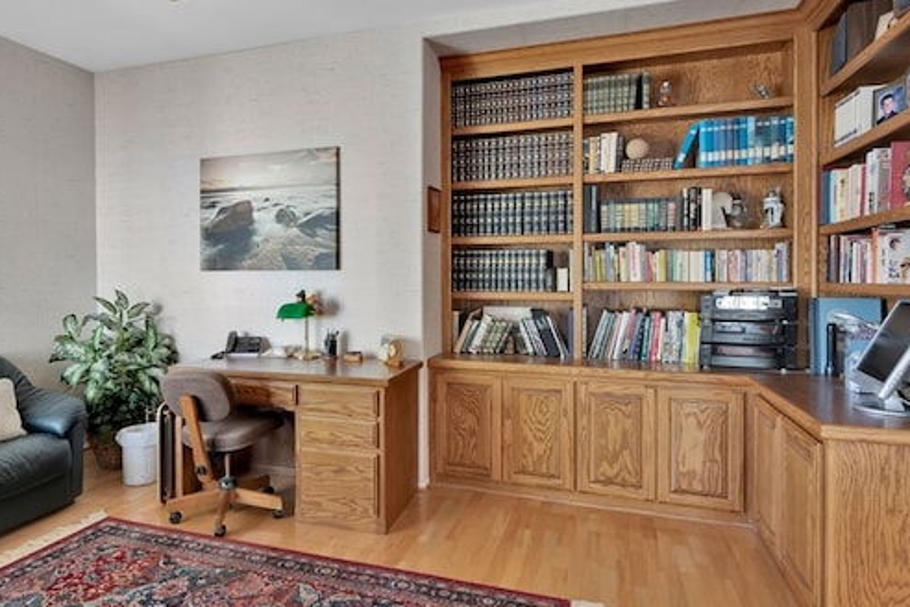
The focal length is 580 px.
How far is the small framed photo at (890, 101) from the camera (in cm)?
235.3
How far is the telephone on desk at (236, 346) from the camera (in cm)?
378.5
